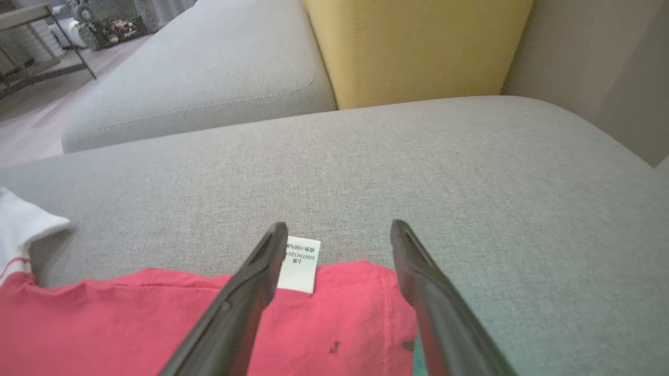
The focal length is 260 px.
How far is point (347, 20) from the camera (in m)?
0.384
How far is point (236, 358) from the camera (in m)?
0.062
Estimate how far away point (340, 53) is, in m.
0.440
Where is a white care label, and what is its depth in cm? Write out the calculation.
Location: (298, 263)
Edges: (295, 290), (304, 238)
Size in pixels = sqrt((304 - 295)**2 + (290 - 238)**2) = 53 px
True size ~ 3.6 cm
Depth = focal length * true size / size in pixels = 260 * 3.6 / 53 = 17.7 cm
